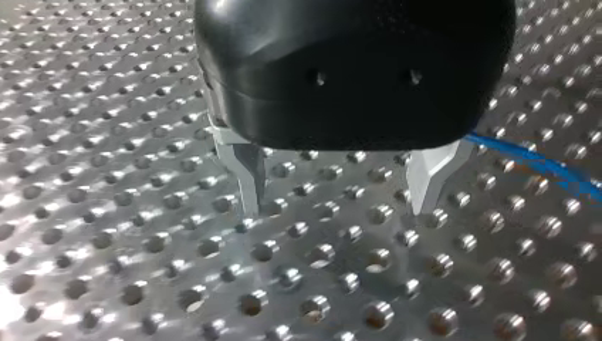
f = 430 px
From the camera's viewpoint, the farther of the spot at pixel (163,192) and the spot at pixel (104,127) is the spot at pixel (104,127).
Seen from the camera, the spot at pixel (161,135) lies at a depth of 20 centimeters.
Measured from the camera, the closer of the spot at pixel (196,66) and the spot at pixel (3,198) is the spot at pixel (3,198).
